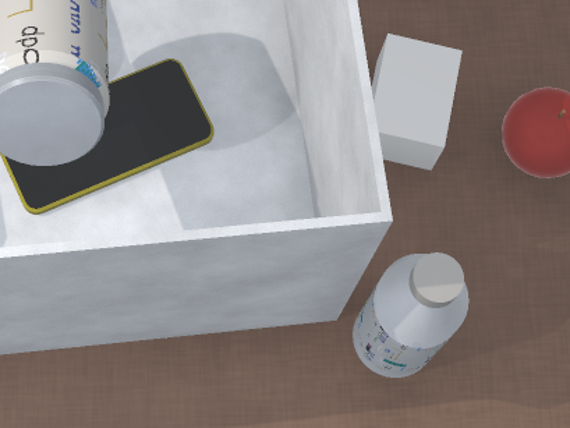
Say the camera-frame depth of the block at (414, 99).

It's roughly 38.6in from the lens.

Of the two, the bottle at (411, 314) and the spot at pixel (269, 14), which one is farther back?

the spot at pixel (269, 14)

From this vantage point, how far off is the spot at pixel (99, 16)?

Looks like 32.9in.

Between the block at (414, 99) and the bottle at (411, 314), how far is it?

About 7.4in apart.

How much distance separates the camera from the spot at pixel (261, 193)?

That's 39.2in.

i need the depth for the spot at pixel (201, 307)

35.2in from the camera.

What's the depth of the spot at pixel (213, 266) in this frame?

Roughly 31.8in.

